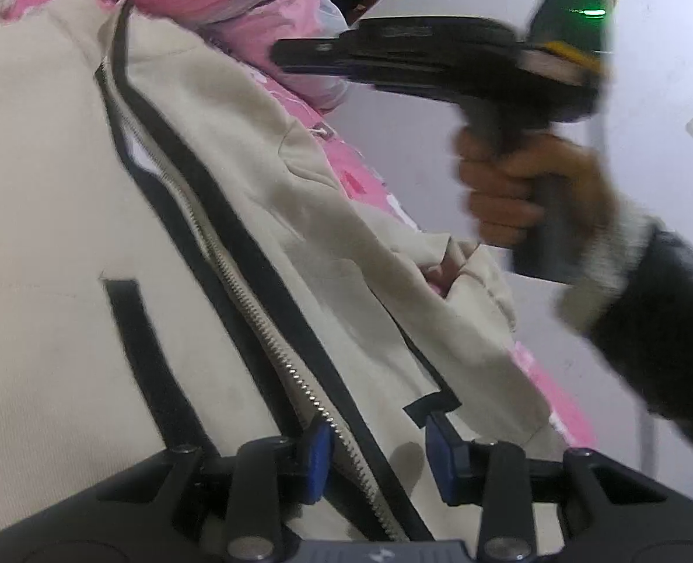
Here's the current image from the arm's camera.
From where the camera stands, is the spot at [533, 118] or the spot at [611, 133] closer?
spot at [533, 118]
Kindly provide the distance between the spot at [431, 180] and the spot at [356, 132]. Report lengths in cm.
39.6
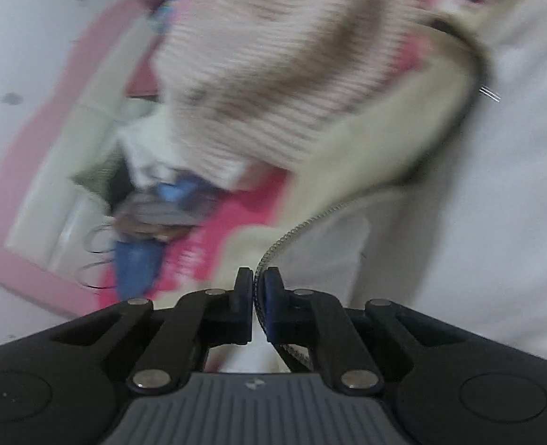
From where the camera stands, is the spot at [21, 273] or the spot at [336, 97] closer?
spot at [336, 97]
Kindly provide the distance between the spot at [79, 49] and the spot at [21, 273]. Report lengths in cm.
97.7
